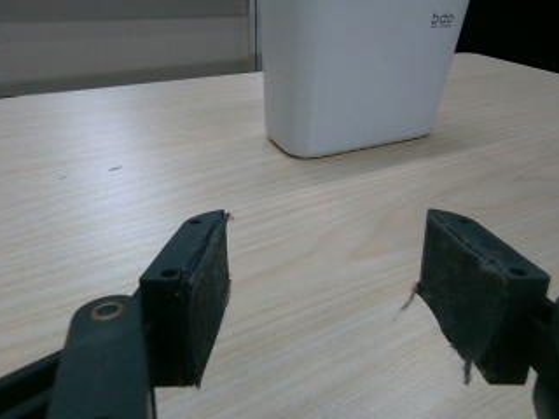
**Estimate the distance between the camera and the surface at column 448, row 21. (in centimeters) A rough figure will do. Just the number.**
26

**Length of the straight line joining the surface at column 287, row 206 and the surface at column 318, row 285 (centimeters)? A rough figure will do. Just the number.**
7

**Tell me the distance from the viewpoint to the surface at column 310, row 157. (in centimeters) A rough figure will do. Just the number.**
28

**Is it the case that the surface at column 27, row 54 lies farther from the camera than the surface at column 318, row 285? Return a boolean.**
true

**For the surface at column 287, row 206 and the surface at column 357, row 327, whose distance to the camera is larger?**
surface at column 287, row 206

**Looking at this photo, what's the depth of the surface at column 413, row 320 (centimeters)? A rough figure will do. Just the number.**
16

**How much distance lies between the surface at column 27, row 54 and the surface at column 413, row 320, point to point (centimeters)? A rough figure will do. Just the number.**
155

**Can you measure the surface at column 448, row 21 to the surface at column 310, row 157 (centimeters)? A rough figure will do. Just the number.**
14

